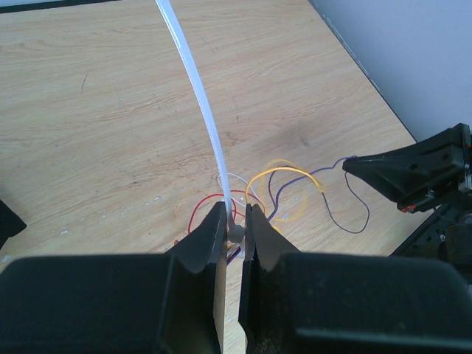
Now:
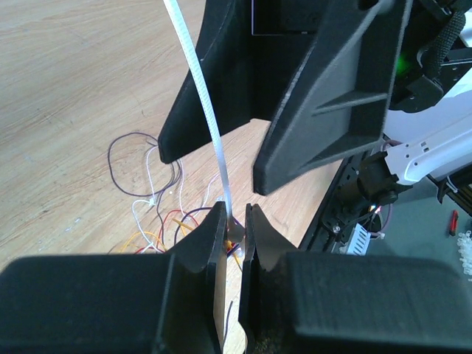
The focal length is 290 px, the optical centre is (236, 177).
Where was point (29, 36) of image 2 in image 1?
[165, 32]
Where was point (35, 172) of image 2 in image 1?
[136, 148]
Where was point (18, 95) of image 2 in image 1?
[142, 80]
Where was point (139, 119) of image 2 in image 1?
[232, 122]
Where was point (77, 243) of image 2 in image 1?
[151, 218]
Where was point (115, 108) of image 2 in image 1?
[215, 108]
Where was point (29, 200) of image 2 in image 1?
[126, 170]
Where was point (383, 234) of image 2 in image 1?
hidden
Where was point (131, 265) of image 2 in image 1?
on the gripper
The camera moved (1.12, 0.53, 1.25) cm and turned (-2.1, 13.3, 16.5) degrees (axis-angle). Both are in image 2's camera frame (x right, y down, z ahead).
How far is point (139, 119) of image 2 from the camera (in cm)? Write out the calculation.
Match in image 1: (232, 122)
Lens distortion: small
Corrected for the turn = (232, 122) rotated by (2.1, -13.3, -16.5) degrees = (146, 122)
Shift in x = 146 - 139 = 7 px, too small to triangulate
Depth ~ 51.6 cm
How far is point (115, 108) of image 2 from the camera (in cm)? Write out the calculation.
Match in image 1: (215, 108)
Lens distortion: small
Corrected for the turn = (215, 108) rotated by (2.1, -13.3, -16.5) degrees = (123, 112)
Shift in x = 123 - 115 = 8 px, too small to triangulate
Depth ~ 50.6 cm
